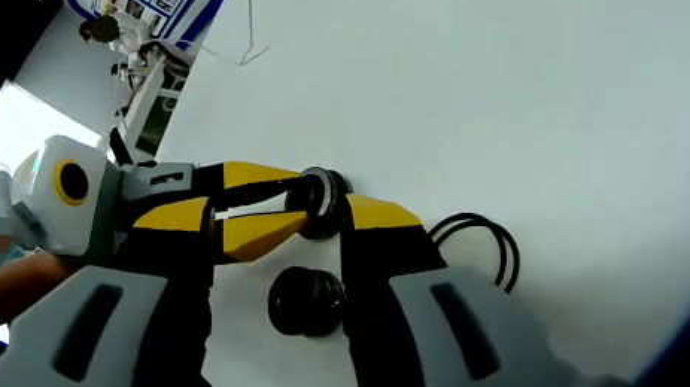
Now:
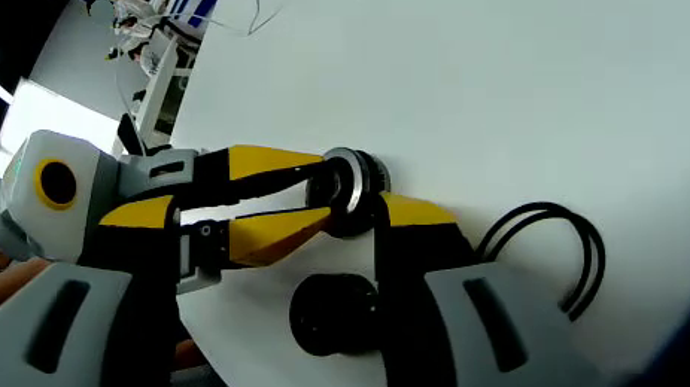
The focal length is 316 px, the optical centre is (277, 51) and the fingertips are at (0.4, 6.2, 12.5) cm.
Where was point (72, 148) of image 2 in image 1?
[85, 153]
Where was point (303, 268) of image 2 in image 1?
[280, 262]
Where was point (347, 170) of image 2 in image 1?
[320, 185]
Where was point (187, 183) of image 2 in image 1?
[185, 191]
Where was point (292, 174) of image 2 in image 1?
[275, 186]
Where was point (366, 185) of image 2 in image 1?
[333, 197]
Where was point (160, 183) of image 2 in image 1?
[161, 190]
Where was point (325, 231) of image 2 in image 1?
[299, 233]
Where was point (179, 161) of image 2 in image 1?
[178, 172]
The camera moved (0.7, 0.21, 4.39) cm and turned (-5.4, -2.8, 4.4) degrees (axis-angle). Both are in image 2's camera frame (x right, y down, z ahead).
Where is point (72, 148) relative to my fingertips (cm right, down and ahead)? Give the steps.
Match in image 1: (85, 153)
Lens distortion: too large to triangulate
Depth by eye ≈ 13.9 cm
Right of the camera ≈ -11.1 cm
Down from the camera ≈ 5.2 cm
From the fingertips = (right, down, depth) - fingertips = (-11.1, 5.2, 13.9) - (0.4, 6.2, 12.5) = (-11.5, -1.0, 1.4) cm
Would the fingertips close on that exact spot? no
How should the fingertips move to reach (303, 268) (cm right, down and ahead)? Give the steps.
Match in image 1: (280, 262)
Lens distortion: large, but it has little effect on this depth
With the camera's turn undone = (280, 262) rotated by (5.4, 2.8, -4.4) degrees = (309, 221)
Disparity in y = 221 - 268 = -47 px
Pixels from centre = 221 - 51 = 170 px
Depth = (focal length * move down - pixels from centre * move ahead) / disparity = (316 * 0.21 - 170 * 4.39) / (-47) = (66.36 - 746.3) / (-47) = -679.94 / (-47) = 14.5 cm
Right of the camera ≈ 1.4 cm
Down from the camera ≈ 12.1 cm
From the fingertips = (right, down, depth) - fingertips = (1.4, 12.1, 14.5) - (0.4, 6.2, 12.5) = (1.0, 5.9, 2.0) cm
Would the fingertips close on that exact spot? no
